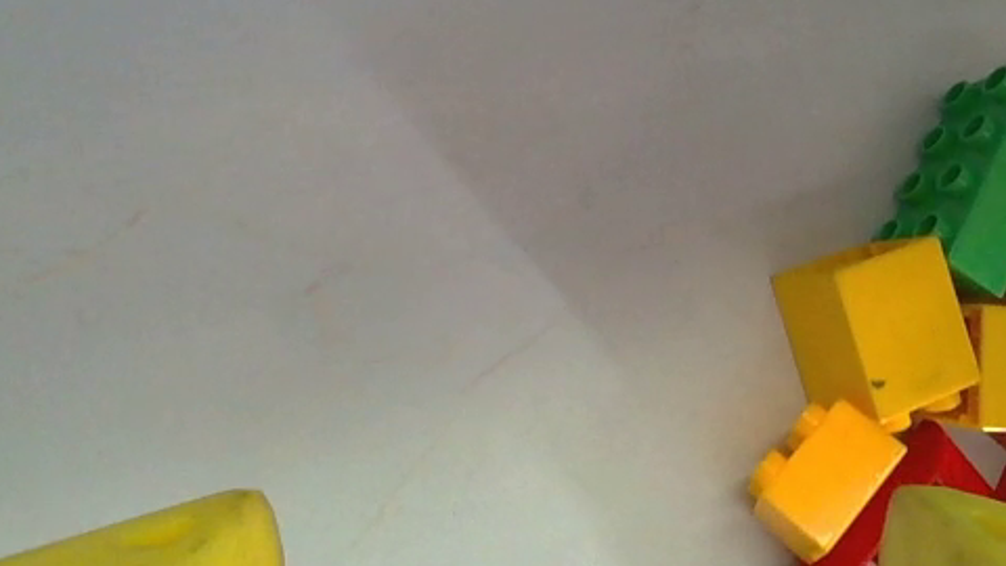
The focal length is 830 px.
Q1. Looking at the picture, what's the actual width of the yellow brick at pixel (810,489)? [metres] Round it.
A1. 0.02 m.

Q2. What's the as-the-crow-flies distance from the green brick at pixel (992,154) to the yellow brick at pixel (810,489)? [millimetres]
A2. 99 mm.

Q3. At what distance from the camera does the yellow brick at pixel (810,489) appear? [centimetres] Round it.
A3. 19 cm.

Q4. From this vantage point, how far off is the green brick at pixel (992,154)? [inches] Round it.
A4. 8 in.

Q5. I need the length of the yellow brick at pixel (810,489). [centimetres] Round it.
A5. 4 cm.

